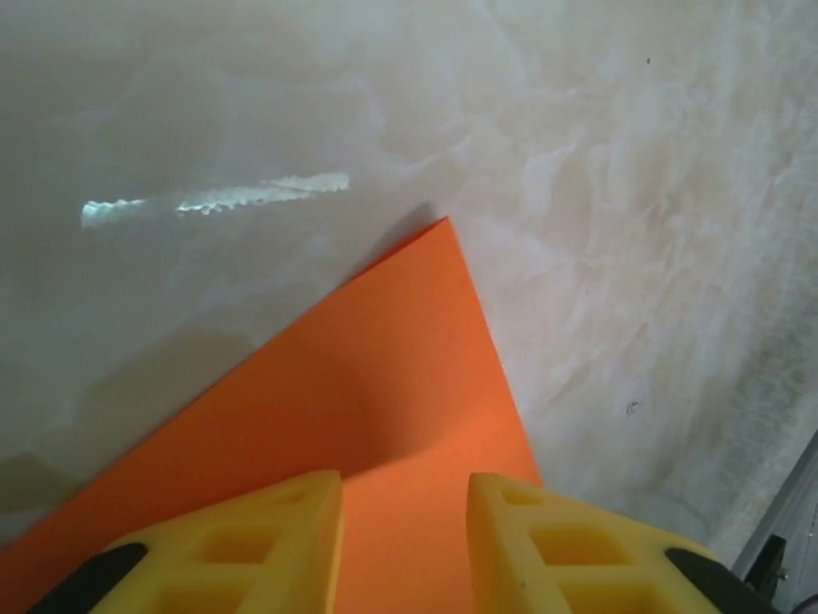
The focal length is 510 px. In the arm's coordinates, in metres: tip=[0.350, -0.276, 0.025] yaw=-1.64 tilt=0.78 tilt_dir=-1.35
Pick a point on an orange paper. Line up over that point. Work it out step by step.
Orange paper: at (381, 389)
Spot straight below the gripper: (382, 480)
Error right in the image ≈ 0.001 m
Error up in the image ≈ 0.019 m
Image right, in the arm's axes = (cos(yaw), sin(yaw)) = (cos(-1.64), sin(-1.64)) = (-0.069, -0.998)
Image up, in the arm's axes = (-sin(yaw), cos(yaw)) = (0.998, -0.069)
Move = error right × image right + error up × image up = 0.001 × (-0.069, -0.998) + 0.019 × (0.998, -0.069) = (0.019, -0.002) m
Goal = tip + move = (0.350, -0.276) + (0.019, -0.002) = (0.369, -0.278) m
Length of the move = √(0.019² + (-0.002)²) = 0.019 m
Lined up before the move (within 0.02 m)? 0.019 < 0.02, so yes
